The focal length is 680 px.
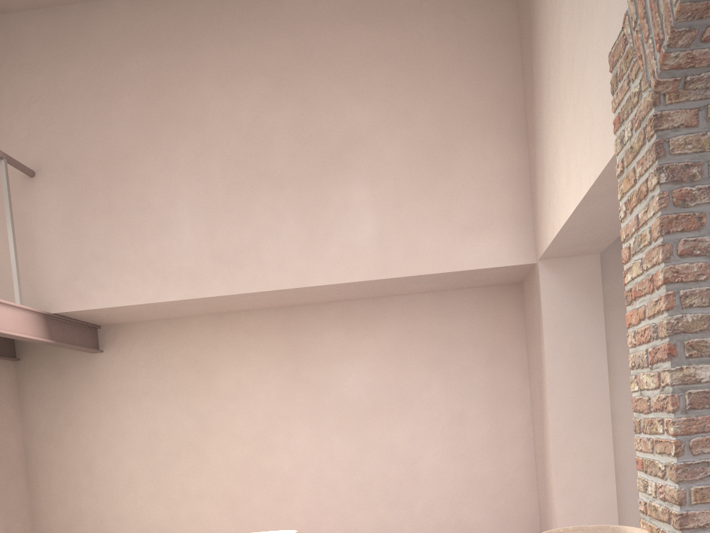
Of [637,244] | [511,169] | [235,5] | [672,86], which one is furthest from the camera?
[235,5]

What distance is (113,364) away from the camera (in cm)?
543

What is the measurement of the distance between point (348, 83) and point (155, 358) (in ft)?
8.07

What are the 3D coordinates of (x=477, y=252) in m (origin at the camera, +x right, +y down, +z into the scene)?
(0.80, -0.09, 4.62)

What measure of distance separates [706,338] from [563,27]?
1952 mm

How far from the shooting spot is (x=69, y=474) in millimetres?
5282

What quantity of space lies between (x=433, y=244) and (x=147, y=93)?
217 cm

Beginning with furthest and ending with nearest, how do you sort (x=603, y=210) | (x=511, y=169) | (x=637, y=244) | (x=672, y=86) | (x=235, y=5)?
(x=235, y=5)
(x=511, y=169)
(x=603, y=210)
(x=637, y=244)
(x=672, y=86)

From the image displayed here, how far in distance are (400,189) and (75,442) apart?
319 centimetres

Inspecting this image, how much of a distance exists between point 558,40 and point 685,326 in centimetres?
200

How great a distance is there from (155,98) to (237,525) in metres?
3.08

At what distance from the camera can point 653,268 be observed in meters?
2.29

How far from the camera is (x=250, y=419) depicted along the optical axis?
206 inches

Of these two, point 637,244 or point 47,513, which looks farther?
point 47,513

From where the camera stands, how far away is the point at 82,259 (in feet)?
16.0

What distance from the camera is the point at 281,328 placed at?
17.5 feet

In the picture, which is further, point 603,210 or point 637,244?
point 603,210

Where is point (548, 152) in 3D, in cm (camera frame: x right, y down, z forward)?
(107, -60, 404)

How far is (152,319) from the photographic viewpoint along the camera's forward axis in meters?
5.42

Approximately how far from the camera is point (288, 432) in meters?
5.17

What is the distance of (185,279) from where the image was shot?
4787 mm

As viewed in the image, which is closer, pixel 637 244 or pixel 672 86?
pixel 672 86

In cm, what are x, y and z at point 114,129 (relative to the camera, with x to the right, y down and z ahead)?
(-161, -87, 505)
